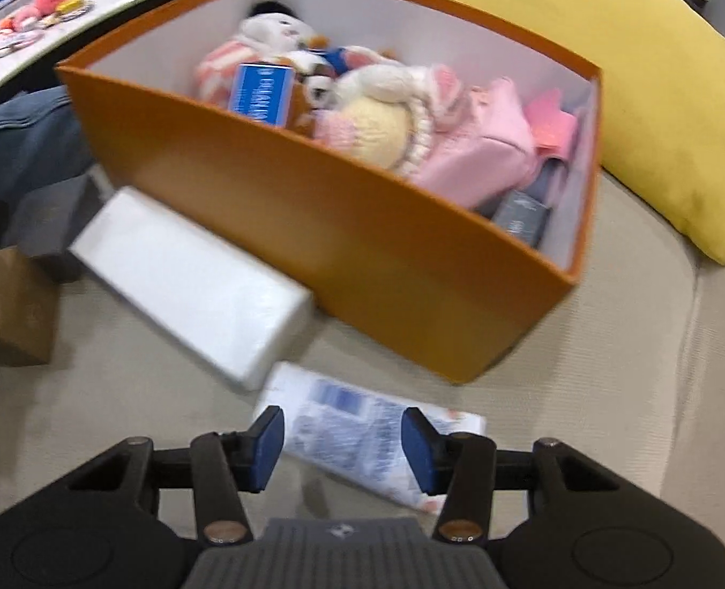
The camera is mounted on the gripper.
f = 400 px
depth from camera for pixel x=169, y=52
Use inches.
about 9.3 inches
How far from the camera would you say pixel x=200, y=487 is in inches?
about 2.5 inches
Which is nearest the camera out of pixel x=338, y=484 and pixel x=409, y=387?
pixel x=338, y=484
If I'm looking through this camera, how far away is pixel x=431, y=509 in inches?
about 7.3 inches
